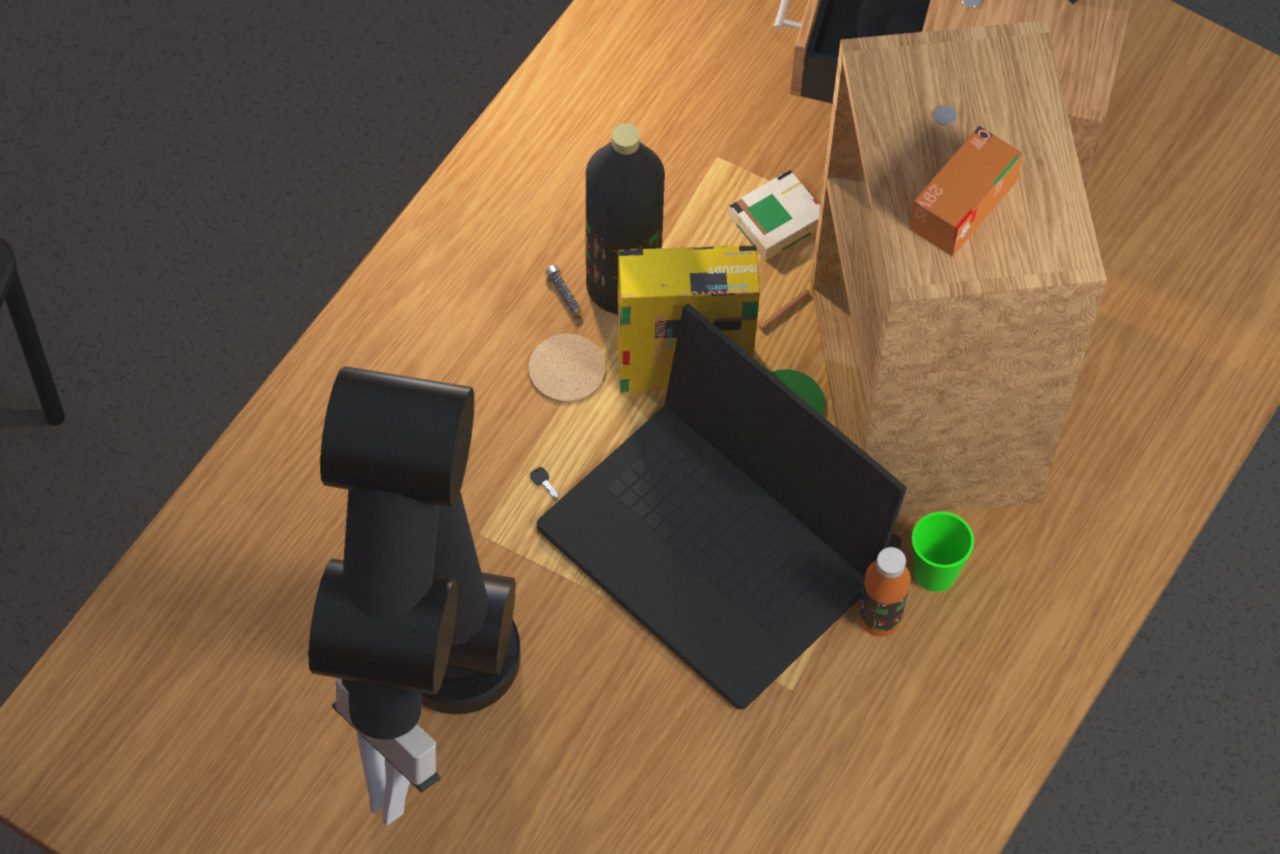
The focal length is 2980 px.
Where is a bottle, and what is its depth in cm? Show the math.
Pixel: (620, 209)
Edges: (586, 218), (662, 218)
Span in pixels = 662 - 586 = 76 px
Real span ≈ 8.5 cm
Distance from the camera = focal length · real span / span in pixels = 2980 · 8.5 / 76 = 333.3 cm
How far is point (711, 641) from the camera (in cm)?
326.7
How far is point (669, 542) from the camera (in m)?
3.322
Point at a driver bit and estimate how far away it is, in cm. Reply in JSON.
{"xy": [784, 309], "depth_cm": 347.2}
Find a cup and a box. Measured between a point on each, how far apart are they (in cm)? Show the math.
Cup: at (940, 549), depth ≈ 332.1 cm
Box: at (665, 296), depth ≈ 323.9 cm
Offset in the image plane ≈ 41.5 cm
Depth offset = 332.1 - 323.9 = 8.2 cm
Distance = √(offset in the image plane² + depth offset²) = √(41.5² + 8.2²) = 42.3 cm
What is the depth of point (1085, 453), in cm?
339.7
